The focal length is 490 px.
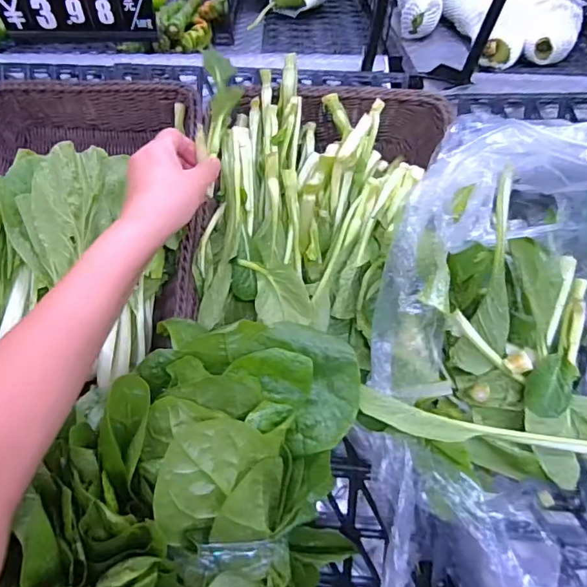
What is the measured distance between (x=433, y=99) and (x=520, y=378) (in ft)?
1.041

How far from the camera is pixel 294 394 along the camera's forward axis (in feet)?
1.487

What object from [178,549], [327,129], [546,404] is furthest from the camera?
[327,129]

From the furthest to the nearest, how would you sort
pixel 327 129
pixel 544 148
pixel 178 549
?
pixel 327 129
pixel 544 148
pixel 178 549

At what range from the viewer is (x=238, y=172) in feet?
1.822

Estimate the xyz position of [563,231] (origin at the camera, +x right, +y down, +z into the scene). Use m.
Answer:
(0.266, -0.069, 0.539)

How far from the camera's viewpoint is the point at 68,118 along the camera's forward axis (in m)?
0.608

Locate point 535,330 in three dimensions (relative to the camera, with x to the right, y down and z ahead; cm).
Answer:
(22.2, 2.9, 51.4)

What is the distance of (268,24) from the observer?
91.1 cm

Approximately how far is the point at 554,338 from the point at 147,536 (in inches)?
15.72

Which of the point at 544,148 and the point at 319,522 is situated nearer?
the point at 544,148

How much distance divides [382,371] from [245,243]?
0.194 m

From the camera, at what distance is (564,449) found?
1.573ft

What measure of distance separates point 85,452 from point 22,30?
0.601 m

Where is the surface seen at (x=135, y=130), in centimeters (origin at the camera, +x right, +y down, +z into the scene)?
(-21.5, -22.2, 61.9)

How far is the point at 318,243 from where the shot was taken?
556 mm

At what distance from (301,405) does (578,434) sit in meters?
0.250

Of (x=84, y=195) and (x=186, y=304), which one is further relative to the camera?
(x=186, y=304)

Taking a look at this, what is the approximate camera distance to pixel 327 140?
2.081 ft

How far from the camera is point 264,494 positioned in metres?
0.426

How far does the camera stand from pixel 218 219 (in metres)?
0.580

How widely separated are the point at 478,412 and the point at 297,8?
0.809 metres

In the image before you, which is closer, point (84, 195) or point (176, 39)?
point (84, 195)
